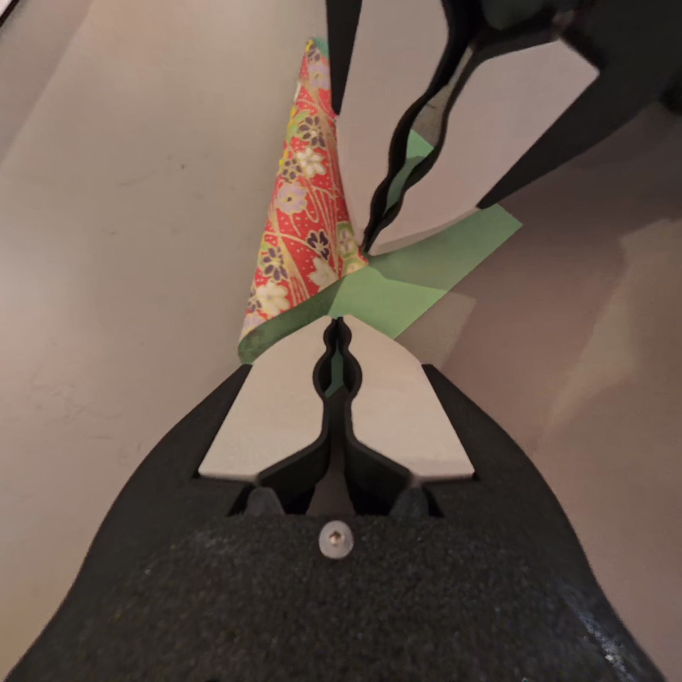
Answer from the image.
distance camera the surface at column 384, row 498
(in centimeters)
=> 7.2 cm.
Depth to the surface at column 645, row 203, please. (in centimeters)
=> 14.2 cm.
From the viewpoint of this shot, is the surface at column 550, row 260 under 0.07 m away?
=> No.
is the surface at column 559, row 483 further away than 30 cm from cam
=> No.
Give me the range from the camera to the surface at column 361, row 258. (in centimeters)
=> 14.8 cm.
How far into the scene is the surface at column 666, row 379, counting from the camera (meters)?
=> 0.130 m.
